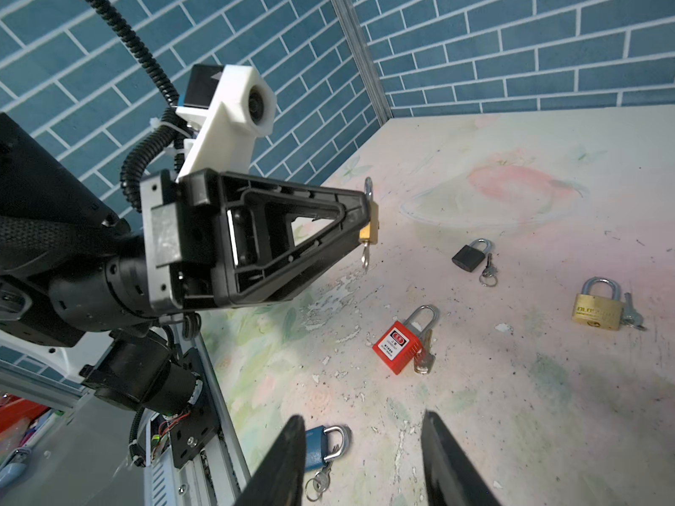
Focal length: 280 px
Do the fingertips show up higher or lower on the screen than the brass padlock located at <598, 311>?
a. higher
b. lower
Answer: b. lower
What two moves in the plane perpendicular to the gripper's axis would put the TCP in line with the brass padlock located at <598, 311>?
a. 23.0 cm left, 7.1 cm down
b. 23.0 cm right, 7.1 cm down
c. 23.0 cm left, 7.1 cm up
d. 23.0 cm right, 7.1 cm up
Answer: b. 23.0 cm right, 7.1 cm down
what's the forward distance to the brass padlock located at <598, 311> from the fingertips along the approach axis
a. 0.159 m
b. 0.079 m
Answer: a. 0.159 m
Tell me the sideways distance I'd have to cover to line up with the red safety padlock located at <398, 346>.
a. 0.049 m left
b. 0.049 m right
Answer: b. 0.049 m right
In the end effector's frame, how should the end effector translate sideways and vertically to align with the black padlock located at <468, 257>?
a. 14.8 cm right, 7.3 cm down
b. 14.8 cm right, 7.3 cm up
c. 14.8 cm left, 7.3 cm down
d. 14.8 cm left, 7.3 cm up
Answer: a. 14.8 cm right, 7.3 cm down
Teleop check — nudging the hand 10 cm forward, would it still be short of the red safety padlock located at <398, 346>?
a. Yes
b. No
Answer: a. Yes
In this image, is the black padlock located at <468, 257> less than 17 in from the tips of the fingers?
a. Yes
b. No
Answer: a. Yes
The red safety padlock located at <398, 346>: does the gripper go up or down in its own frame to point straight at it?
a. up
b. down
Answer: b. down
